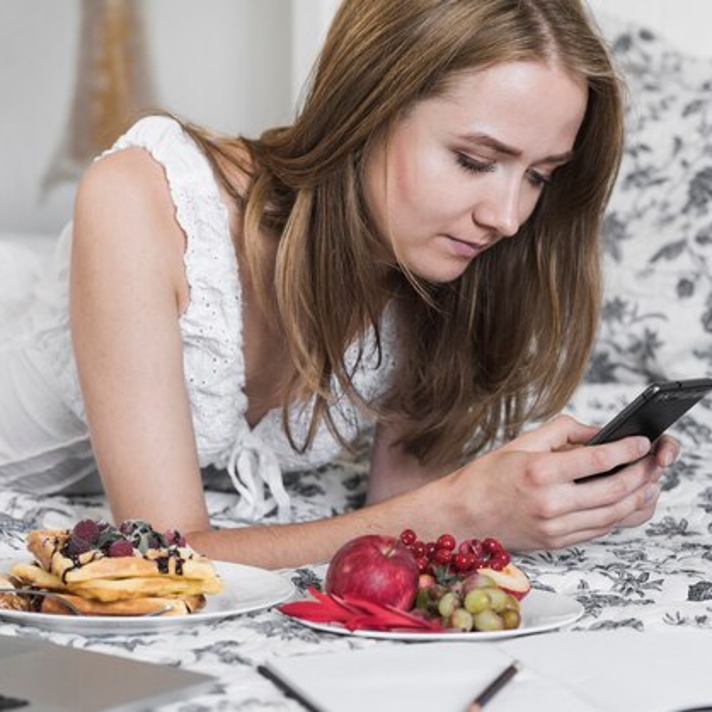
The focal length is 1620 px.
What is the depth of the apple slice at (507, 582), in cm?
129.6
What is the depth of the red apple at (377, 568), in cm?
125.5
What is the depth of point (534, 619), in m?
1.232
